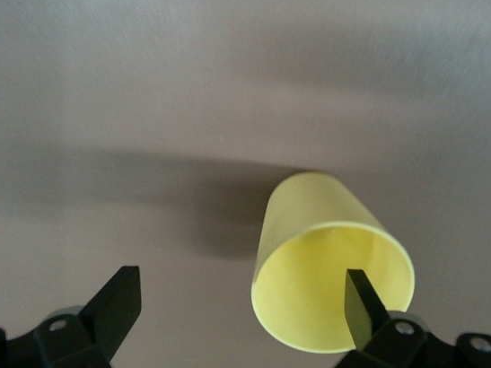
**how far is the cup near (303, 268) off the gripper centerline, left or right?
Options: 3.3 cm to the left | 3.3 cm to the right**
3.3 cm to the right

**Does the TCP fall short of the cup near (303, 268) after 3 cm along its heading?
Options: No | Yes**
Yes

